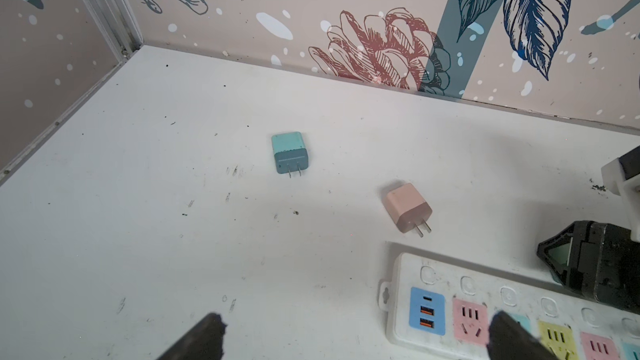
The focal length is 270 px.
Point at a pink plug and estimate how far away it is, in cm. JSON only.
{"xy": [406, 207], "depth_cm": 32.1}
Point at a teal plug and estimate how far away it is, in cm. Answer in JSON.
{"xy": [290, 151], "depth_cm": 34.4}
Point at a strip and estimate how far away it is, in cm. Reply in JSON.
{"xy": [468, 319], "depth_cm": 25.5}
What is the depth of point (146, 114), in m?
0.38
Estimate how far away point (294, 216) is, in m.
0.33
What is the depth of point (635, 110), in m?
0.53
